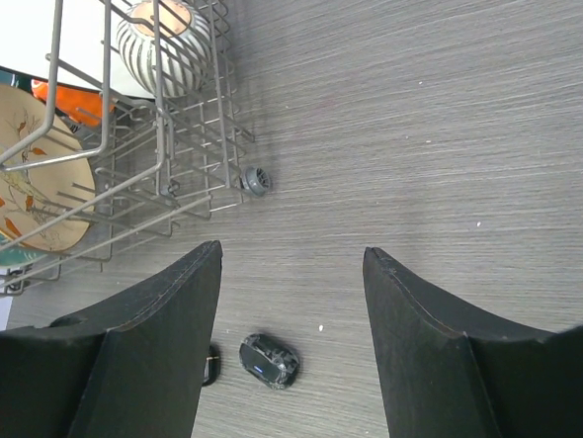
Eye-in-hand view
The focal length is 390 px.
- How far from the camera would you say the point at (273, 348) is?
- Somewhere near 0.374 meters.
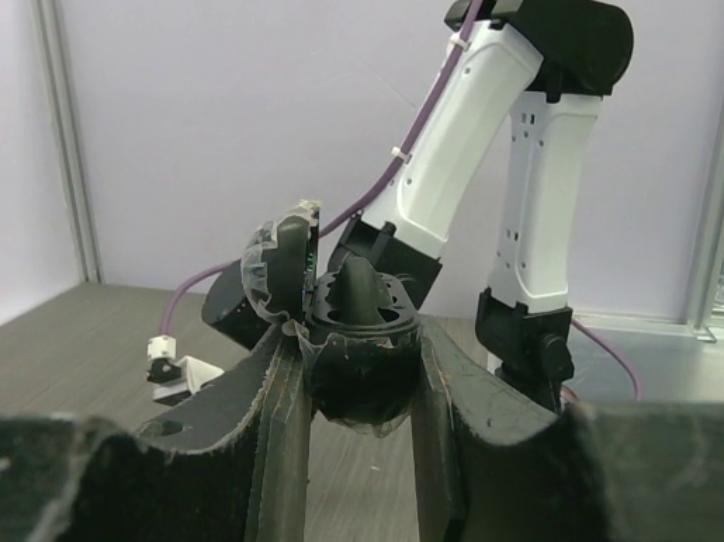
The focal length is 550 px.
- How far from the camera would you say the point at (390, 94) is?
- Somewhere near 0.789 meters.
